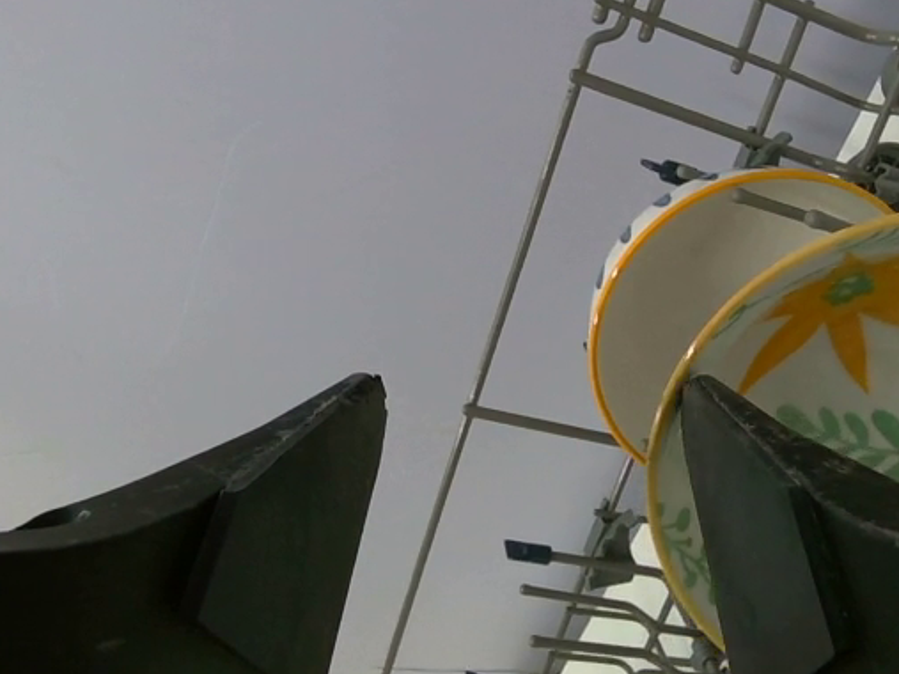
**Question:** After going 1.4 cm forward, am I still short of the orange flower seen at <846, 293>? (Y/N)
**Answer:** Y

